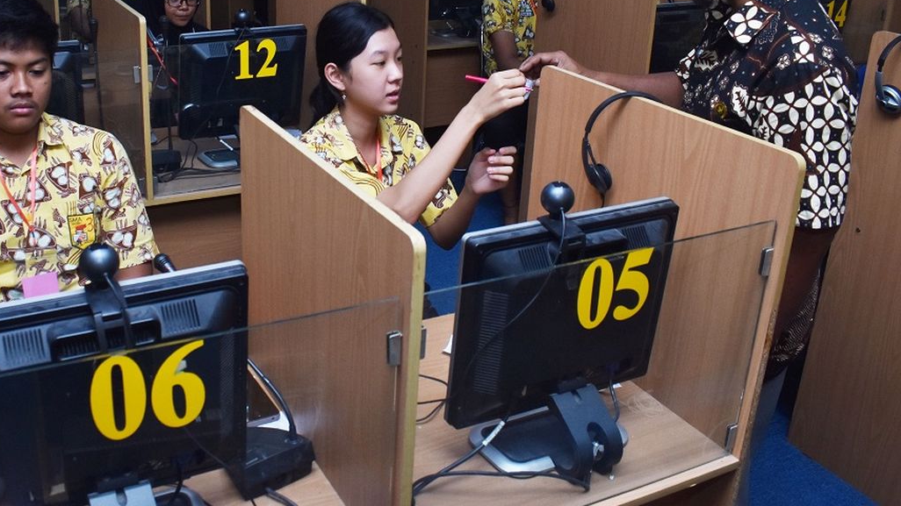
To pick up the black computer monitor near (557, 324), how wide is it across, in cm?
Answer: I'd estimate 44 centimetres.
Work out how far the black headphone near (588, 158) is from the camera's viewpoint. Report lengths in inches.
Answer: It's 102 inches away.
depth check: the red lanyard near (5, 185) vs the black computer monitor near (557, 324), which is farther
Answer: The red lanyard, I'd say.
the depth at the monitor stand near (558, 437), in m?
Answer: Looks like 2.36 metres.
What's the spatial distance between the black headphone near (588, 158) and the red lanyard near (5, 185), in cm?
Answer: roughly 109 centimetres
